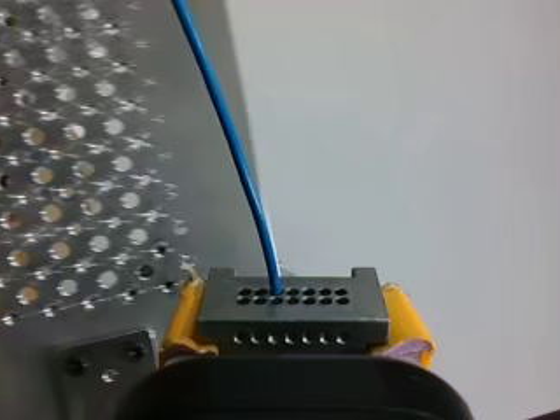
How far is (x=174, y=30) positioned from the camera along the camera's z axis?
0.289 metres

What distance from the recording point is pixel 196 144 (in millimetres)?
294

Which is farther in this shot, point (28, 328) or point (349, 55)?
point (349, 55)

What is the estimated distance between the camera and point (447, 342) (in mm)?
366

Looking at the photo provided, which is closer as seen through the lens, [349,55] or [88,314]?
[88,314]

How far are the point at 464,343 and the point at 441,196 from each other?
0.348 feet

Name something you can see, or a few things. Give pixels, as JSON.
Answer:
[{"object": "thin blue cable", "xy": [231, 132]}, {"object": "dark grey rectangular multi-pin connector", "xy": [293, 310]}]

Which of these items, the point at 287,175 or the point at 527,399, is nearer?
the point at 287,175

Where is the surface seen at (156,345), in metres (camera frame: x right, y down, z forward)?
(-0.068, 0.075, 0.291)

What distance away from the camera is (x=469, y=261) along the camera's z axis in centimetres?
36.6

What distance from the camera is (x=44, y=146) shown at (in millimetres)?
276

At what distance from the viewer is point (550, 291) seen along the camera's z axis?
0.383m

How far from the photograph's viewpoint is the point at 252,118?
12.51 inches

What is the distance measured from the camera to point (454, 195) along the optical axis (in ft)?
1.178

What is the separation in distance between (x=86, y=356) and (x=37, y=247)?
62mm

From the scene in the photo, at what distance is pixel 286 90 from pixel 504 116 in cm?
15.7

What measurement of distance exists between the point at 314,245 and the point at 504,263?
143 mm

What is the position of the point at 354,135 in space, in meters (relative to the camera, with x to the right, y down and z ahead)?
(0.047, -0.047, 0.337)
